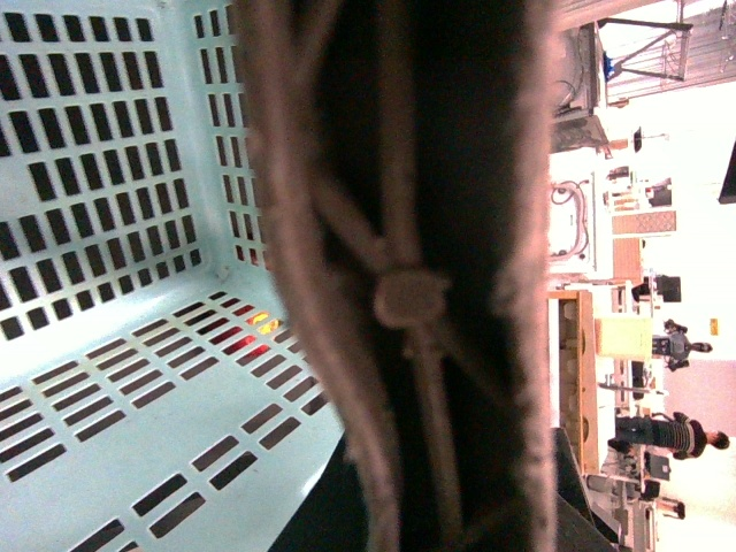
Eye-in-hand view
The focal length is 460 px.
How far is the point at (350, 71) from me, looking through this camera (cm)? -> Roughly 6.0 cm from the viewpoint.
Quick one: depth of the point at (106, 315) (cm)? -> About 30.2 cm from the camera.
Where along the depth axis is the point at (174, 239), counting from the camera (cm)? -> Roughly 32.6 cm from the viewpoint.
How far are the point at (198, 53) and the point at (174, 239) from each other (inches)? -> About 4.9 in, straight-line.
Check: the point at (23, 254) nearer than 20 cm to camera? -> no
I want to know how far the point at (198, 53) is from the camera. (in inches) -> Roughly 11.1 in.
